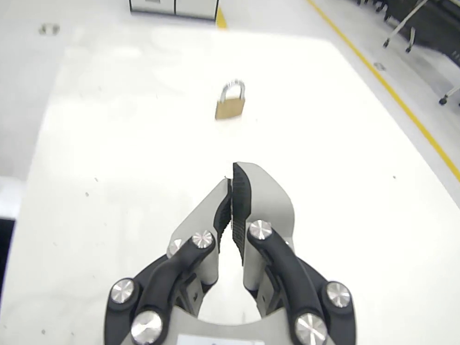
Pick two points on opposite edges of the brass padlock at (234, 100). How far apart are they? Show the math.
Actual size: about 3.7 cm
Endpoints: (220, 98), (244, 102)
Apparent size = sqrt((244 - 220)^2 + (102 - 98)^2) = 24 px
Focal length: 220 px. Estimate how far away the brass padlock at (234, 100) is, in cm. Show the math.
Distance from the camera = focal length * actual size / apparent size = 220 * 3.7 / 24 = 33.9 cm
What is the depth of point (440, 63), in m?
2.661
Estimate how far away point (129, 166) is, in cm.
27.9
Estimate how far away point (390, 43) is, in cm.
271.5
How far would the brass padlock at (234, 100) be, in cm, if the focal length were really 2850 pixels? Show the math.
Distance from the camera = focal length * actual size / apparent size = 2850 * 3.7 / 24 = 439.4 cm
